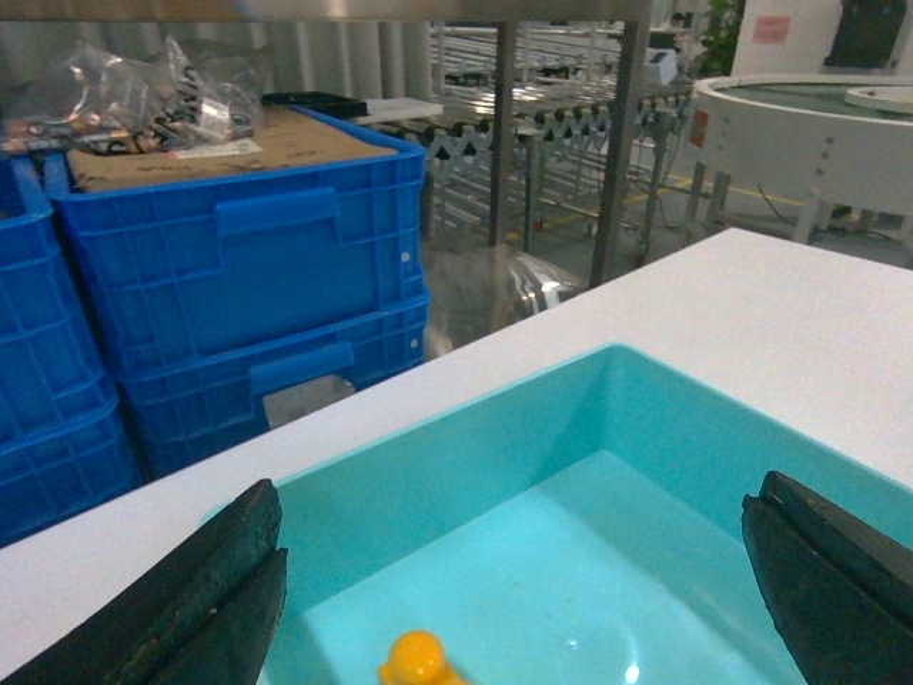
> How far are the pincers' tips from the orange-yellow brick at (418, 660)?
Looks like 0.206 m.
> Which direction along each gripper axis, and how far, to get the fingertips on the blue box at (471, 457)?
It's 0.005 m left, 0.182 m down and 0.221 m forward in the gripper's frame.
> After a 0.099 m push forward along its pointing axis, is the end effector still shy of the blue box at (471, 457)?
yes
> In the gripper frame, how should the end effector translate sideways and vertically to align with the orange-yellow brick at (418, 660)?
You'd move 0.031 m left and 0.186 m down.
